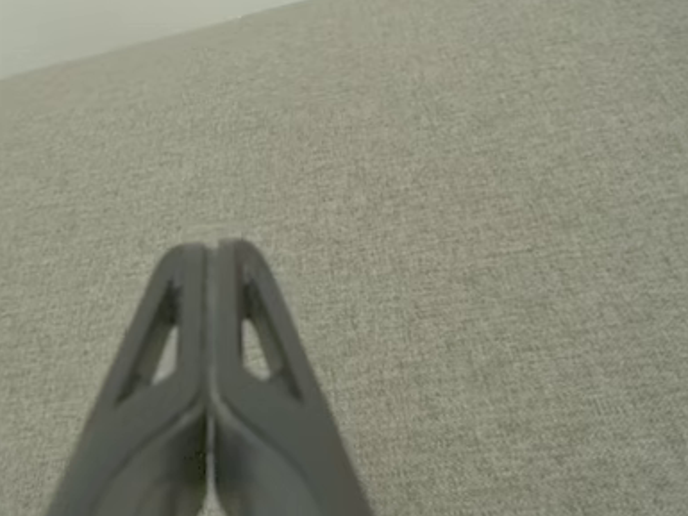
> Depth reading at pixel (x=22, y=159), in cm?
35.5 cm
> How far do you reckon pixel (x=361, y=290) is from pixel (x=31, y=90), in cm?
26.7 cm
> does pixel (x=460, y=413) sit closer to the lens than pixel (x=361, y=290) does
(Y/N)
Y
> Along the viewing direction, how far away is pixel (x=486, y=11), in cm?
37.6 cm
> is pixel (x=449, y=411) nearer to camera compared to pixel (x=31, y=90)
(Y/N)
Y
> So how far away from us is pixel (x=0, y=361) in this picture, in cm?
25.3 cm
